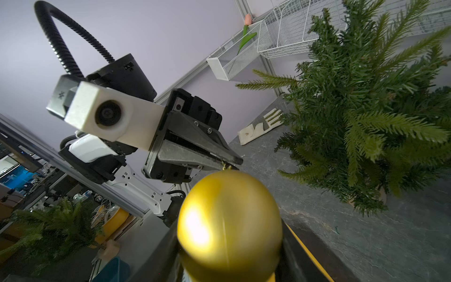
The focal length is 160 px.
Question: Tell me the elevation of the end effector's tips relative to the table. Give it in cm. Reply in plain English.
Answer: To bring its tips level with the table, the hand must descend 37.7 cm.

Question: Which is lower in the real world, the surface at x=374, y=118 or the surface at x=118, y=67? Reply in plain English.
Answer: The one that's lower is the surface at x=374, y=118.

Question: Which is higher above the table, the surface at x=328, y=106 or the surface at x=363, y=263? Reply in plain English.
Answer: The one that's higher is the surface at x=328, y=106.

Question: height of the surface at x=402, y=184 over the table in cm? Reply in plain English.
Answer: Measured up from the table, the surface at x=402, y=184 is at 20.6 cm.

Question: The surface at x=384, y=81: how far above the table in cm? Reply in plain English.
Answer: Measured up from the table, the surface at x=384, y=81 is at 30.3 cm.

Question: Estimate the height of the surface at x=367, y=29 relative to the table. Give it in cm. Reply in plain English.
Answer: The surface at x=367, y=29 is 36.4 cm above the table.

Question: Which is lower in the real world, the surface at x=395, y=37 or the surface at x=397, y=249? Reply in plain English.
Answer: The one that's lower is the surface at x=397, y=249.

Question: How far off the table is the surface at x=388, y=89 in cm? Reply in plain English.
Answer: Measured up from the table, the surface at x=388, y=89 is at 29.5 cm.

